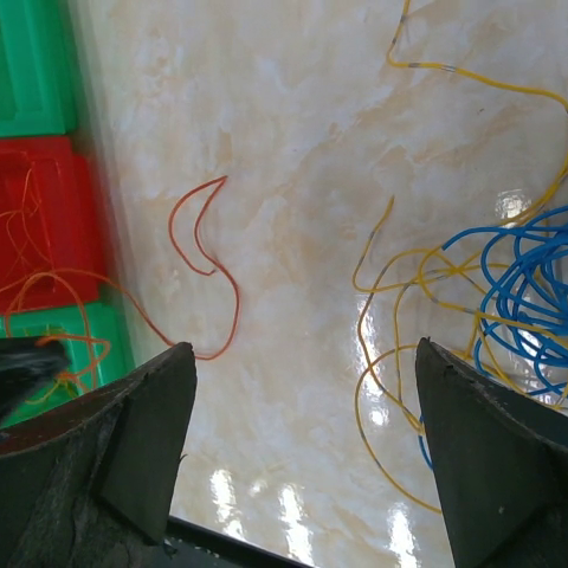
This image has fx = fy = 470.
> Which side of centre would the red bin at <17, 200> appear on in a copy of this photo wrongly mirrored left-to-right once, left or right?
right
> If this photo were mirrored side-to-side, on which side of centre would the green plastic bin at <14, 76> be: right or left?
right
